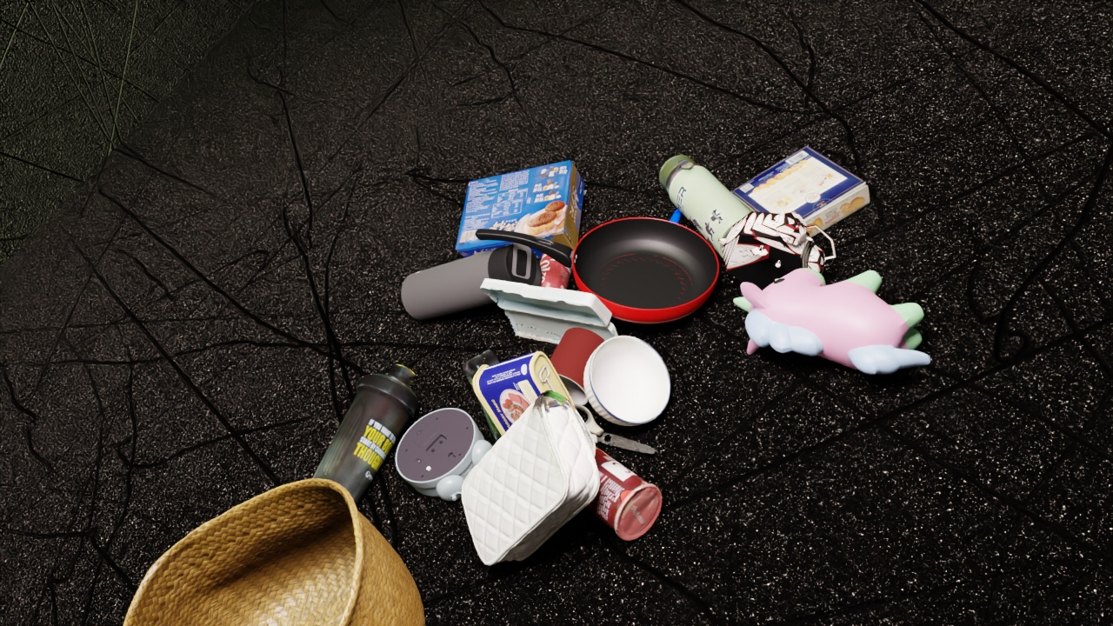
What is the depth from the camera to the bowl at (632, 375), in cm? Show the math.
Opposite edges: (627, 335), (627, 426)
Real size parallel to the image plane ~ 11.9 cm
Apparent size = 426 - 335 = 91 px
Focal length ~ 800 px
Distance = focal length * real size / apparent size = 800 * 11.9 / 91 = 104.6 cm
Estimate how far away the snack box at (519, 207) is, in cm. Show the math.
Opposite edges: (461, 212), (583, 203)
Real size parallel to the image plane ~ 21.2 cm
Apparent size = sqrt((583 - 461)**2 + (212 - 203)**2) = 122 px
Distance = focal length * real size / apparent size = 800 * 21.2 / 122 = 139.0 cm
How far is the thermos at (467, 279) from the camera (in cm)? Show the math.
Opposite edges: (402, 303), (537, 262)
Real size parallel to the image plane ~ 22.7 cm
Apparent size = sqrt((537 - 402)**2 + (303 - 262)**2) = 141 px
Distance = focal length * real size / apparent size = 800 * 22.7 / 141 = 128.8 cm
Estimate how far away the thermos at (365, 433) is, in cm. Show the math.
Opposite edges: (405, 366), (337, 483)
Real size parallel to the image plane ~ 19.7 cm
Apparent size = sqrt((405 - 337)**2 + (483 - 366)**2) = 135 px
Distance = focal length * real size / apparent size = 800 * 19.7 / 135 = 116.7 cm
